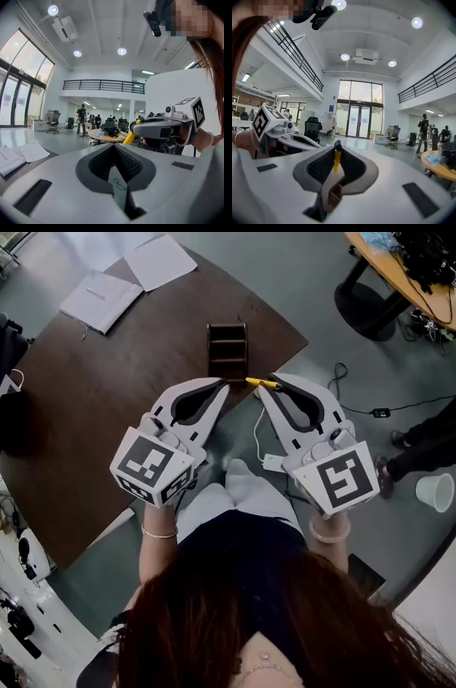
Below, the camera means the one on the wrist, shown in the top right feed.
Of the two, point (362,90) and point (301,56), the one nearest the camera is point (301,56).
Relative to the camera, point (385,143) sits at a depth of three hundred thirty-eight centimetres.
The depth at point (355,128) is four hundred forty centimetres.
